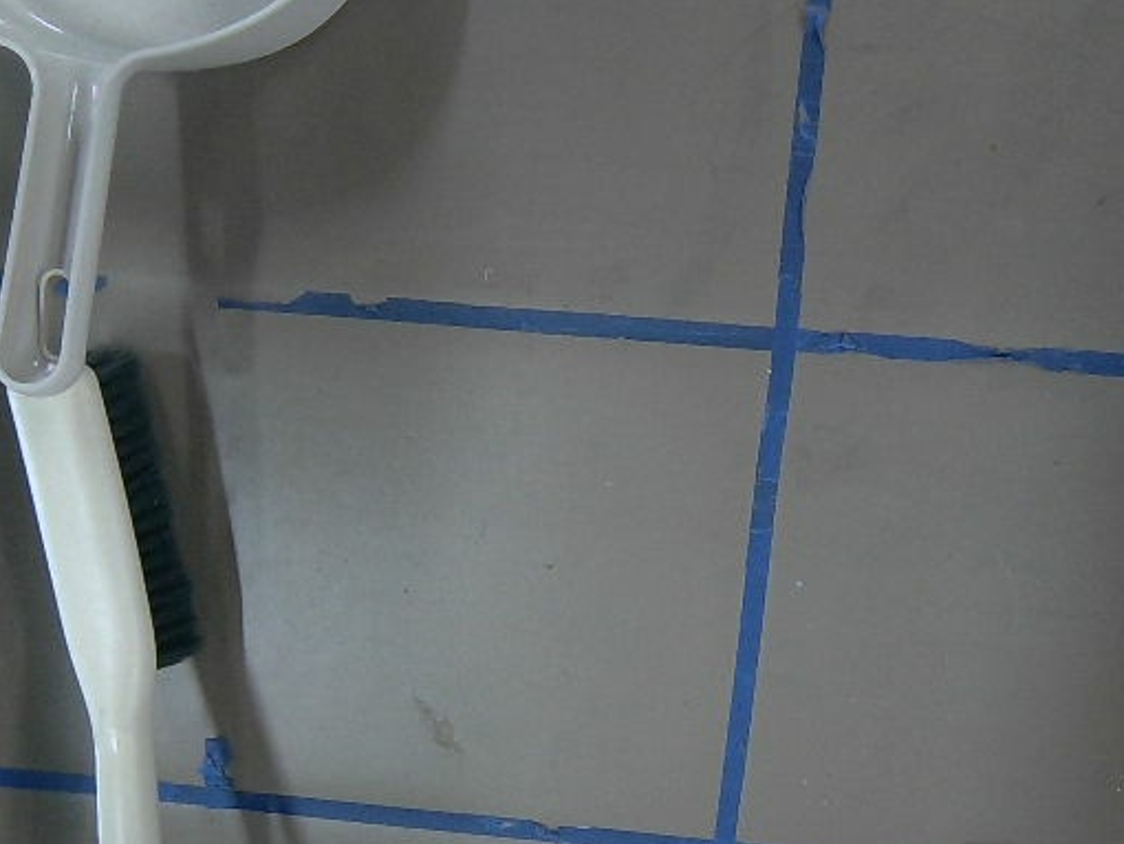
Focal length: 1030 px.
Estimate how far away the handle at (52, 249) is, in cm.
39.0
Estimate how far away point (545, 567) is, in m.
0.465
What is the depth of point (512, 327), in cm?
44.7
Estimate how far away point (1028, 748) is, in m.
0.466
